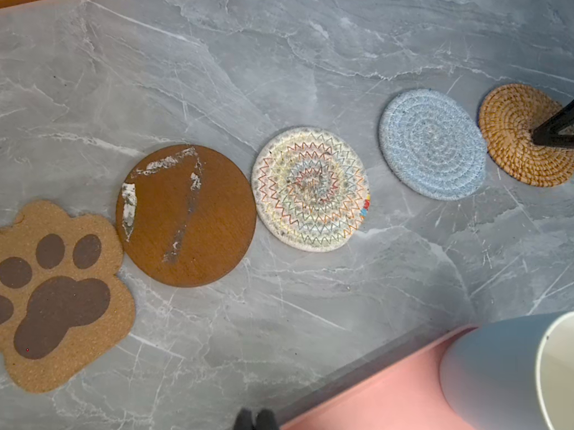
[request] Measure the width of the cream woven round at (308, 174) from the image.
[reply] Approximately 4.0 inches.
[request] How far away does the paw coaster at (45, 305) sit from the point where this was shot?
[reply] Roughly 10.4 inches from the viewpoint.
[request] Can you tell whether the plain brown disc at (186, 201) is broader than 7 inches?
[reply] No.
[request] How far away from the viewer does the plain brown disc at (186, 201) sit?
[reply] Its depth is about 11.6 inches.
